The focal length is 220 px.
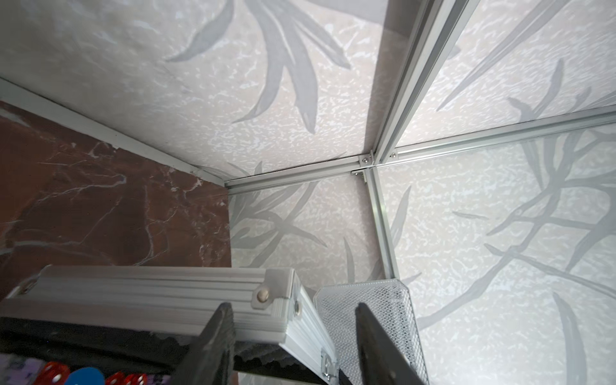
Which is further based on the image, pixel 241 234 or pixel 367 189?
pixel 241 234

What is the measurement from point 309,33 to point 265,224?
0.440 metres

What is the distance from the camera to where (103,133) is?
0.900ft

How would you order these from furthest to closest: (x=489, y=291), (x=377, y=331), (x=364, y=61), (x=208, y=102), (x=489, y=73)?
(x=489, y=291)
(x=489, y=73)
(x=208, y=102)
(x=364, y=61)
(x=377, y=331)

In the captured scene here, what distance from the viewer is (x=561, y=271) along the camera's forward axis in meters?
0.449

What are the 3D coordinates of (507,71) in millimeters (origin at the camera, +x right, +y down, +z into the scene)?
(287, -161, 308)

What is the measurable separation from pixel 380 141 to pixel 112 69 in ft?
1.300

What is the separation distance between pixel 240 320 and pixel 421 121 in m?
0.450

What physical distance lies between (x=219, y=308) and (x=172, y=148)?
381 millimetres

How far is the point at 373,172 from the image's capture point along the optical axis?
517 millimetres

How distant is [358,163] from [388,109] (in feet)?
0.701

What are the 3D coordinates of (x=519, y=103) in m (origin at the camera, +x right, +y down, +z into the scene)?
(0.395, -0.153, 0.399)

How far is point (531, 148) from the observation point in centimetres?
49.5

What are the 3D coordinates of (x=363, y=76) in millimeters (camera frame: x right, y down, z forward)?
(74, -140, 281)

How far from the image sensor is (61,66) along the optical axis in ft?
0.665

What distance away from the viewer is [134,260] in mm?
278

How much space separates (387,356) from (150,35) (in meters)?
0.270

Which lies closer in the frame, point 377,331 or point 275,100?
point 377,331

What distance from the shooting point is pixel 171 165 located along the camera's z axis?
15.14 inches

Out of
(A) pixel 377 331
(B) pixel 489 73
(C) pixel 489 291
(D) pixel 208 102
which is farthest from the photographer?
(C) pixel 489 291

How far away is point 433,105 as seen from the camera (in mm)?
371

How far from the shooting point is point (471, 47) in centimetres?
25.7

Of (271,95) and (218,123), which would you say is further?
(218,123)
